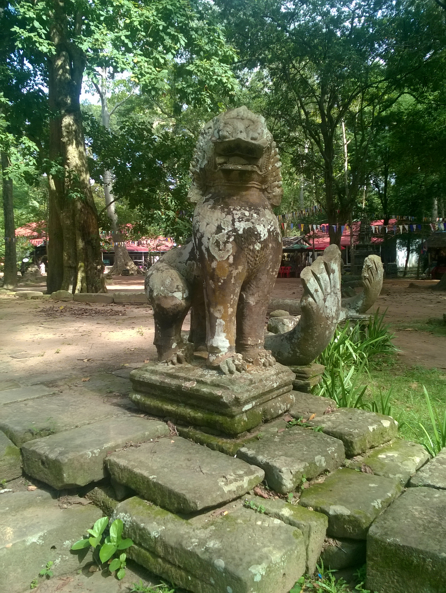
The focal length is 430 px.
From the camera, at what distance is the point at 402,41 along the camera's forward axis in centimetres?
1110

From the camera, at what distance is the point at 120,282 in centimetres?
1952

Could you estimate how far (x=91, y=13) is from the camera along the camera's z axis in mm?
7371

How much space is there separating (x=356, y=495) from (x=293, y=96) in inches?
542

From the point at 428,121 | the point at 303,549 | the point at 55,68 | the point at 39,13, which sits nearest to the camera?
the point at 303,549

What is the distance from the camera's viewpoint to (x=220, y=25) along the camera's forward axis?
9062mm

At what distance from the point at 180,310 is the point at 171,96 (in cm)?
1303

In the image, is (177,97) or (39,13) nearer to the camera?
(39,13)

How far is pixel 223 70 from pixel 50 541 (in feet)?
28.1

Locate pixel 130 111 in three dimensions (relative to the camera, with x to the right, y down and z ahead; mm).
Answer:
(-4980, -9932, 23172)

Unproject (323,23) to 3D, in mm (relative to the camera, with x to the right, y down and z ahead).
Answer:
(2613, -7101, 11250)

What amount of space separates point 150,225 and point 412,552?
1128cm

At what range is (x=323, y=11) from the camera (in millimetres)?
11203

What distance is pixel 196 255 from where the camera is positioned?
228 cm

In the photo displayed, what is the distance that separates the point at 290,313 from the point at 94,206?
685cm

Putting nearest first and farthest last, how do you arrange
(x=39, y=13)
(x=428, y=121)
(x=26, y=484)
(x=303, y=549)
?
(x=303, y=549)
(x=26, y=484)
(x=39, y=13)
(x=428, y=121)

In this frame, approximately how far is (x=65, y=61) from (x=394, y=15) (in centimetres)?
826

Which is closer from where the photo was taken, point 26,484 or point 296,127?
point 26,484

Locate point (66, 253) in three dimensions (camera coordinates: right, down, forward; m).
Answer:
(-3.90, -1.06, 10.77)

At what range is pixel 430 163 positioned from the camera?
14156mm

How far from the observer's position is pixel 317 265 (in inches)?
95.3

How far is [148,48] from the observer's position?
8242 millimetres

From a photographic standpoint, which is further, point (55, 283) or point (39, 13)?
point (55, 283)
